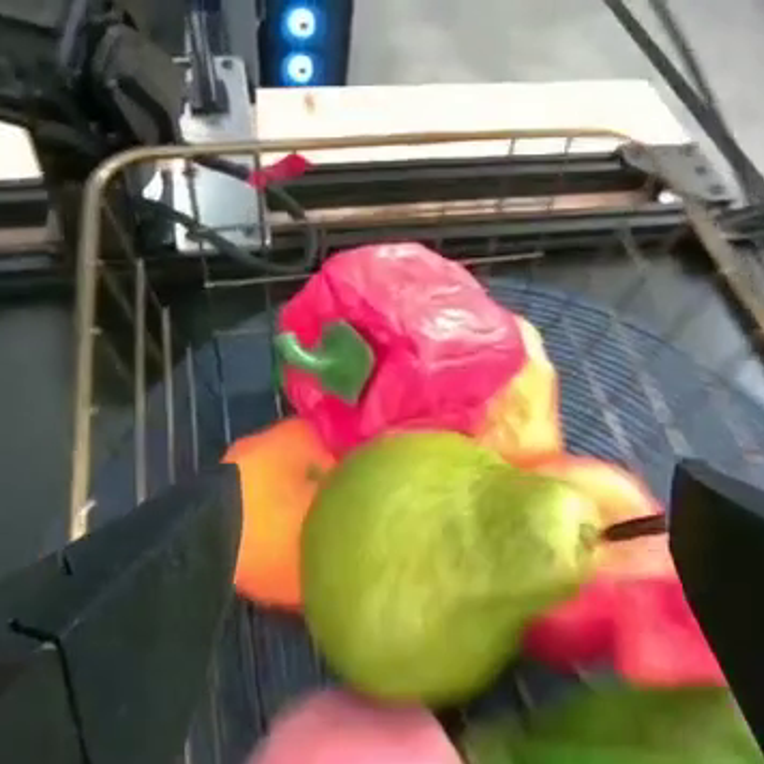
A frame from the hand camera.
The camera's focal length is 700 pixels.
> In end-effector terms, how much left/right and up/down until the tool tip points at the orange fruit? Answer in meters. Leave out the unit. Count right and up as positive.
(-0.051, -0.063)
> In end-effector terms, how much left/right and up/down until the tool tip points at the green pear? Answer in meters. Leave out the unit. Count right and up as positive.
(-0.002, -0.043)
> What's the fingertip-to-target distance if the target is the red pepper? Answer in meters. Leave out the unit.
0.091
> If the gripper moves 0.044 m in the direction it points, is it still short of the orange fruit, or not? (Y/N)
Y
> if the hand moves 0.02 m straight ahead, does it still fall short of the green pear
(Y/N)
Y
